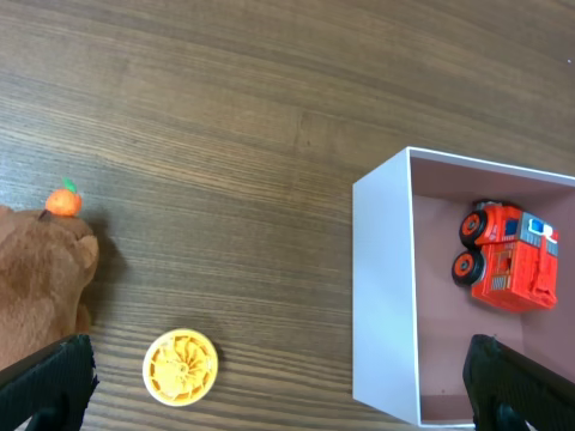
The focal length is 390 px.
Operator: please estimate depth for the point at [531, 210]
Measure in cm. No need to be exact. Leave out the unit.
Robot: 39
Operator: Please report the distance between the lens and the point at [325, 131]. Measure in cm. No need to be exact. Leave out the unit.
Robot: 38
Operator: Which one is less deep in the scene, the point at [415, 365] or the point at [313, 18]?
Robot: point at [415, 365]
Operator: For this image, determine the depth of the point at [400, 286]. Measure in cm. No need to be exact. Leave out the unit.
Robot: 28
Operator: how far away is the point at [52, 18] from the camera in this shot
Measure in cm. No need to be exact. Leave out the unit.
Robot: 33
Operator: The point at [413, 70] — depth? Measure in cm. No need to be exact. Leave out the unit.
Robot: 43
